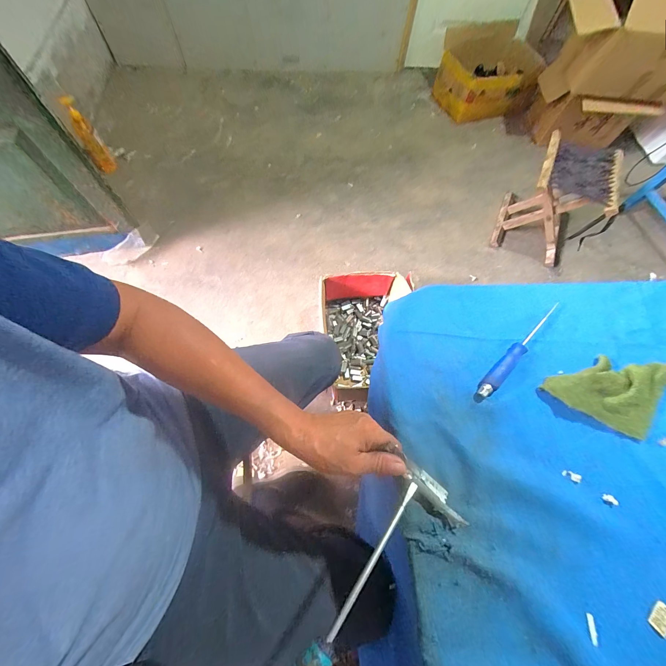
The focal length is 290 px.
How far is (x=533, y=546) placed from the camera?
1.002 feet

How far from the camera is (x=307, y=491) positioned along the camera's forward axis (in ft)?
2.826

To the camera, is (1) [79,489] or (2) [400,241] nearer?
(1) [79,489]

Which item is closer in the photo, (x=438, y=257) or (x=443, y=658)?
(x=443, y=658)

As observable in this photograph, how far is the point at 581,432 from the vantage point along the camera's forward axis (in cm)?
35.4

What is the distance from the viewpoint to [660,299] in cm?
43.3

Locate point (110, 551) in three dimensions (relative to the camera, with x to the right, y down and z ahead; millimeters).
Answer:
(-198, 195, 260)

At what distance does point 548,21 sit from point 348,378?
224.5cm

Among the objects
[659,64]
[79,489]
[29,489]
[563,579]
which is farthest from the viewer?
[659,64]

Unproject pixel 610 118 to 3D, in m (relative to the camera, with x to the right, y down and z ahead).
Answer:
(1.336, -1.029, 1.407)

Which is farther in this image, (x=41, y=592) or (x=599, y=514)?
(x=599, y=514)

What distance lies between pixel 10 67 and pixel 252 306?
779mm

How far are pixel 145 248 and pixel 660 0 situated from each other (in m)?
2.109

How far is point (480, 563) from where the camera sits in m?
0.295

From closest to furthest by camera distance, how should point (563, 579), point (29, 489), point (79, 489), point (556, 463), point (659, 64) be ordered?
point (29, 489) → point (79, 489) → point (563, 579) → point (556, 463) → point (659, 64)

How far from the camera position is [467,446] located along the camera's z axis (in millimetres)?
341

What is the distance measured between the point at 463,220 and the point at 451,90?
866mm

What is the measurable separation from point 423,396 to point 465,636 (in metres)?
0.226

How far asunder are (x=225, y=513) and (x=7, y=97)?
39.94 inches

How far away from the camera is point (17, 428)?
0.222 meters

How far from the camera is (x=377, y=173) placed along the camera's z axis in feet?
4.612

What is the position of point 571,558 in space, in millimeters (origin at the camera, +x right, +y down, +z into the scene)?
(247, 234, 304)

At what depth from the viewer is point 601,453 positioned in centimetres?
34.5
